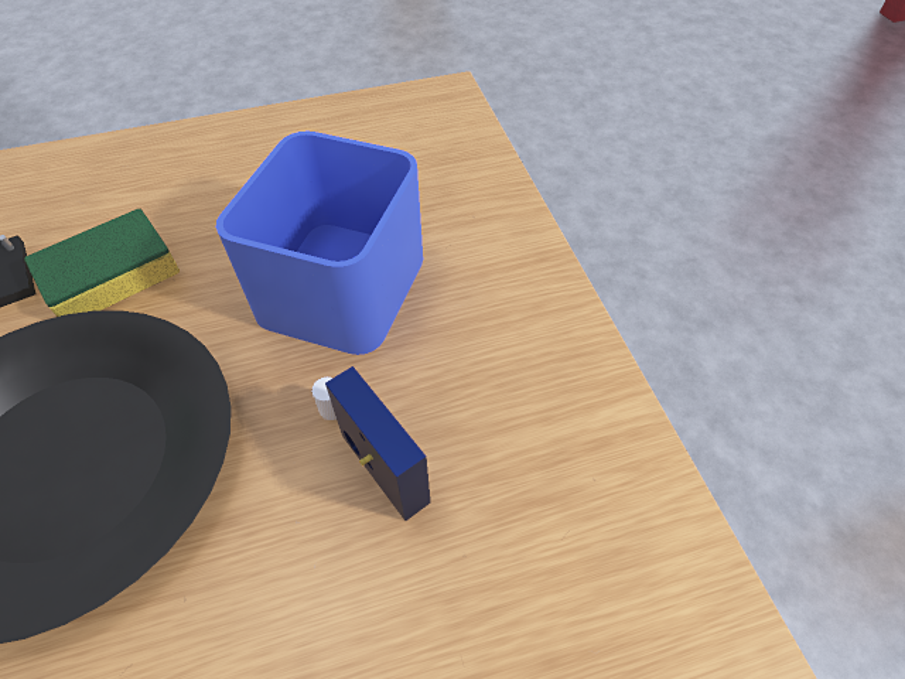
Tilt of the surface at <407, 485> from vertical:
0 deg
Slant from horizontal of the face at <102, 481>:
0 deg
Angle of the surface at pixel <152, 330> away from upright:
67 deg
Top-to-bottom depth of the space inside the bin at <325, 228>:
10.3 cm
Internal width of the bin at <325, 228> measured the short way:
11.2 cm
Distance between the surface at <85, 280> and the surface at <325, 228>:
21.3 cm
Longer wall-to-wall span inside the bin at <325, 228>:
12.7 cm
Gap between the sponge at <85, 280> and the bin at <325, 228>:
8.9 cm
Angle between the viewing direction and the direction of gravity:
36 deg
